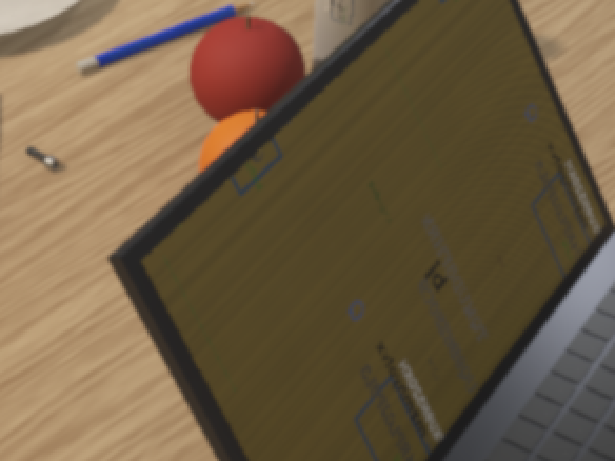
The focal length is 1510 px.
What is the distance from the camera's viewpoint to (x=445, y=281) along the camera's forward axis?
0.796 metres

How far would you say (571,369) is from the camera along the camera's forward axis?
0.835 m

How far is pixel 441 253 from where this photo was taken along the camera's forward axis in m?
0.795

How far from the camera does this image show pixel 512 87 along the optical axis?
854mm

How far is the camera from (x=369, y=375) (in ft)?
2.447

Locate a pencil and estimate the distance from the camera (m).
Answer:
(159,38), 1.062 m

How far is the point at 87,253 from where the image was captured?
35.54 inches
